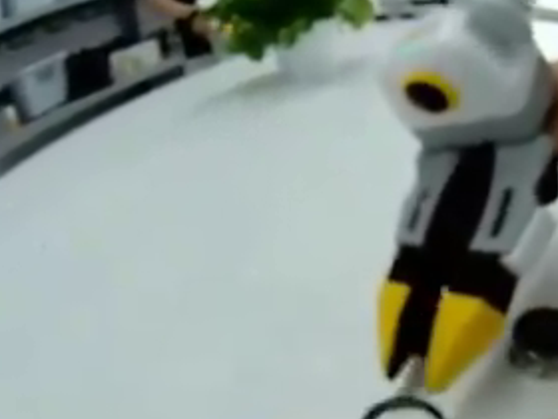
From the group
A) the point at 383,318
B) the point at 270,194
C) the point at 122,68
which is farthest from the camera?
the point at 122,68

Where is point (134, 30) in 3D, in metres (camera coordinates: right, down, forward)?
(-1.049, -1.180, 2.611)

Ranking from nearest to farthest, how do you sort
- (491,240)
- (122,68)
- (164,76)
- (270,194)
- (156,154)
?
(491,240)
(270,194)
(156,154)
(122,68)
(164,76)

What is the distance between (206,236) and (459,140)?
0.858ft

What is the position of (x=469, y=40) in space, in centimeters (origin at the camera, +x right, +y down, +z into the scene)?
(7.7, -7.5, 16.0)

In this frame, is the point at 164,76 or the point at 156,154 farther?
the point at 164,76

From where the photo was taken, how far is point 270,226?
389mm

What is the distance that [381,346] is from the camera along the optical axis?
201mm

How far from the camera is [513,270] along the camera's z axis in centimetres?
16.0

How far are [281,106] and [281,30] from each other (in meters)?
0.182

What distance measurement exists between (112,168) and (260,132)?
260mm

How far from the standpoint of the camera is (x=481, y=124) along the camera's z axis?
0.182 meters

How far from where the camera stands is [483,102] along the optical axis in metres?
0.170

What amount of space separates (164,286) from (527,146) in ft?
0.957

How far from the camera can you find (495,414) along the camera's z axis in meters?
0.176

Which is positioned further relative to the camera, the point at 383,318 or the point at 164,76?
the point at 164,76

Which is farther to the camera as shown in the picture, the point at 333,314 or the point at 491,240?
the point at 333,314

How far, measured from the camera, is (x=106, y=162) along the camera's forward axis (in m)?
0.716

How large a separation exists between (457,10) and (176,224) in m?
0.346

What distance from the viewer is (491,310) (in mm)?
161

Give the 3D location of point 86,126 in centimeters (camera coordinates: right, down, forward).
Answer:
(-54.7, -22.7, 108.7)

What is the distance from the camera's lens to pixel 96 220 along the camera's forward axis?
0.511 metres

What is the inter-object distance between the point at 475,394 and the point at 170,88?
1.190 m
